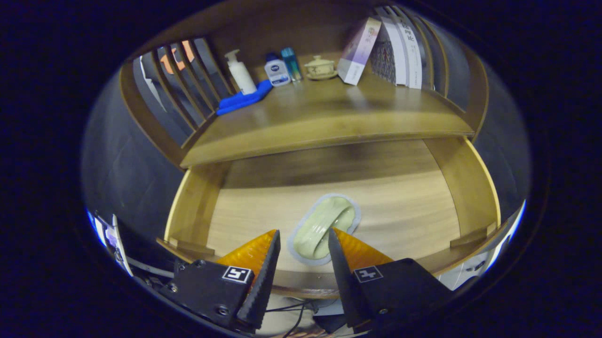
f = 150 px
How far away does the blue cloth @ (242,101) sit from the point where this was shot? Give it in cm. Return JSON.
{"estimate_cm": 31.9}
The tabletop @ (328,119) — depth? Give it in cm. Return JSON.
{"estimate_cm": 19.6}
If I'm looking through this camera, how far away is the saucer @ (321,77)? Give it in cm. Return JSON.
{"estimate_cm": 31.9}
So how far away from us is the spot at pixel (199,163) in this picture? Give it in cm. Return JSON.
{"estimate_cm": 21.6}
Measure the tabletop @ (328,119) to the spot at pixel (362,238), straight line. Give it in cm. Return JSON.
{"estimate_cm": 20.7}
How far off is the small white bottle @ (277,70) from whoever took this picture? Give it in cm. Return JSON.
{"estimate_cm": 32.9}
